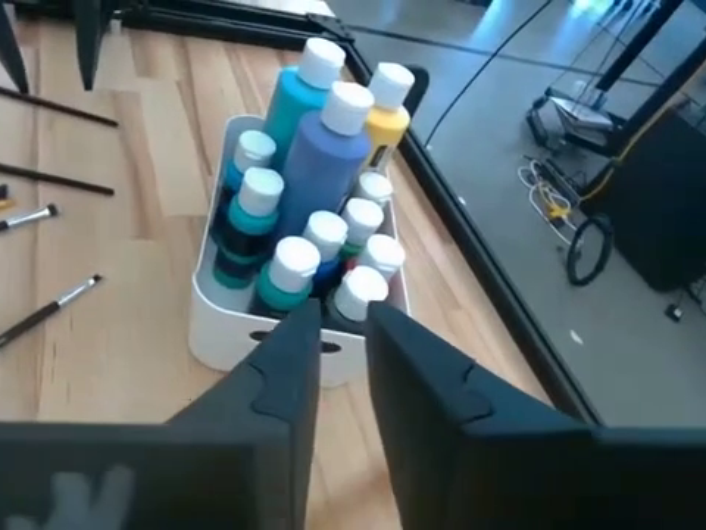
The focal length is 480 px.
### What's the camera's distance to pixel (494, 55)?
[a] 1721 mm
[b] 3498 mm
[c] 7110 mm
[b] 3498 mm

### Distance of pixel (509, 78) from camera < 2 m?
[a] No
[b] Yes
[a] No

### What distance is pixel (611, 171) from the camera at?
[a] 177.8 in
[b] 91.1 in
[b] 91.1 in

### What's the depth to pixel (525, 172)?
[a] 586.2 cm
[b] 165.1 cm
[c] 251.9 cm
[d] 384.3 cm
[c] 251.9 cm

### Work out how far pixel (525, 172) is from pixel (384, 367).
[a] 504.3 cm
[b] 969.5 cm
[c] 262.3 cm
[c] 262.3 cm

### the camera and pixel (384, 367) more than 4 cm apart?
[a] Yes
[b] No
[a] Yes

